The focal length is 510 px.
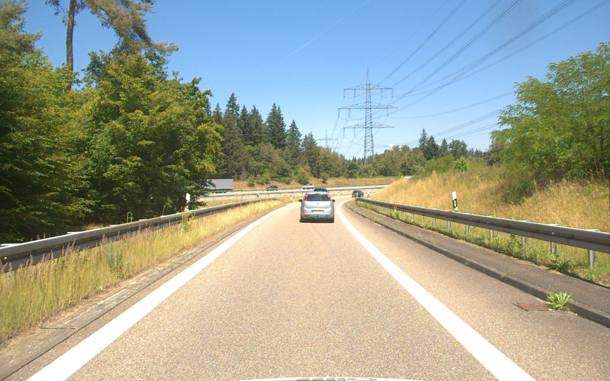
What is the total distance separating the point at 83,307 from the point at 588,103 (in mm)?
19128

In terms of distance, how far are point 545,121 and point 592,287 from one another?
578 inches

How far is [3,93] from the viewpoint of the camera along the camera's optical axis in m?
12.8

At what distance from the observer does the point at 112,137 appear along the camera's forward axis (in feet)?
65.5

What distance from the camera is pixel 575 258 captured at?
928 centimetres

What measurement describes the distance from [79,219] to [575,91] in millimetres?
20240

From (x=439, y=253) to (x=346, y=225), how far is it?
10.1 m

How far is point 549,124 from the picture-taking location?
22607 millimetres

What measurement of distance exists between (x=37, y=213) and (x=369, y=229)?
1222cm

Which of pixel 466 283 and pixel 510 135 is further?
pixel 510 135

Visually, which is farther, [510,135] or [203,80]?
[203,80]

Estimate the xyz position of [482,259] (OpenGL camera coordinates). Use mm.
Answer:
(3681, -1465, -10927)

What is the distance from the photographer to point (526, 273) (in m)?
9.05

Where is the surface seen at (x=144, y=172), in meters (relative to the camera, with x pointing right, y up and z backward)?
(-6.88, 0.58, -21.29)

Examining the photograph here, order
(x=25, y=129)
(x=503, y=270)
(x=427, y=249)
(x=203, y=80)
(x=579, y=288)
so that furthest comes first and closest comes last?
1. (x=203, y=80)
2. (x=427, y=249)
3. (x=25, y=129)
4. (x=503, y=270)
5. (x=579, y=288)

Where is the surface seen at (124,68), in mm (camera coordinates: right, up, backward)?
(-7641, 4679, -21131)

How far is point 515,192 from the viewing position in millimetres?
22237

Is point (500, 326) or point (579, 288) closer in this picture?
point (500, 326)

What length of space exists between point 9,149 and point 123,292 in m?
6.49

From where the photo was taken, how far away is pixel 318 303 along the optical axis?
23.2ft

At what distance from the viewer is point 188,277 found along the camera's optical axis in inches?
354

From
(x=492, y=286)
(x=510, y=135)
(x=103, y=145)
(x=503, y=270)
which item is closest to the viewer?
(x=492, y=286)

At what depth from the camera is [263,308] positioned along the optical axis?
6800 mm
